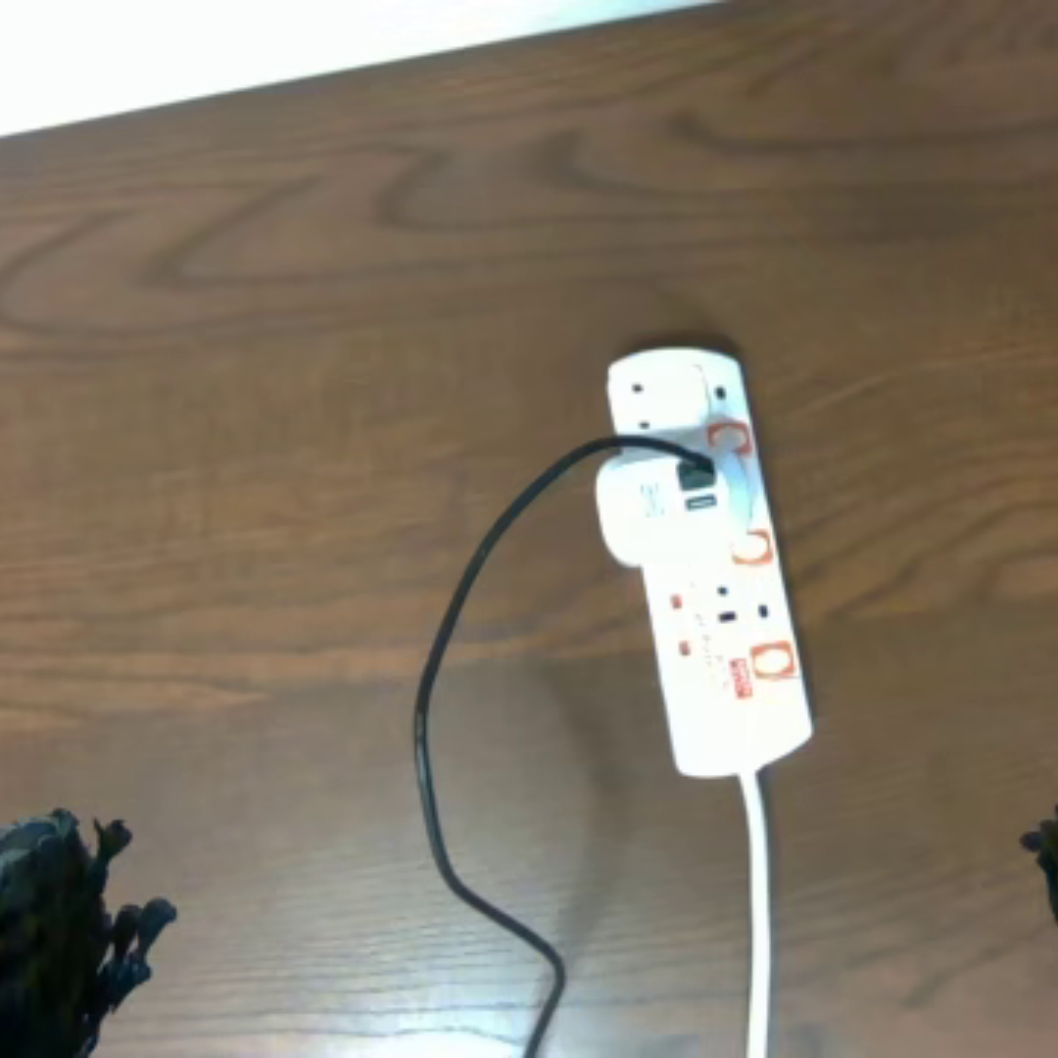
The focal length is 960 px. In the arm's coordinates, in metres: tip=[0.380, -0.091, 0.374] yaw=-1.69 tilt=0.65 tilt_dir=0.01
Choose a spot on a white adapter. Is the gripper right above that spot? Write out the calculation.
White adapter: at (686, 518)
Spot straight below the gripper: (629, 765)
Gap right in the picture ≈ 0.028 m
Gap up in the picture ≈ 0.109 m
Picture right, in the arm's axes = (cos(yaw), sin(yaw)) = (cos(-1.69), sin(-1.69)) = (-0.119, -0.993)
Picture up, in the arm's axes = (-sin(yaw), cos(yaw)) = (0.993, -0.119)
Move = gap right · picture right + gap up · picture up = 0.028 · (-0.119, -0.993) + 0.109 · (0.993, -0.119) = (0.105, -0.041) m
New position = tip + move = (0.380, -0.091) + (0.105, -0.041) = (0.485, -0.132) m
Length of the move = √(0.105² + (-0.041)²) = 0.113 m
Lined up (within 0.02 m)? 0.113 ≥ 0.02, so no
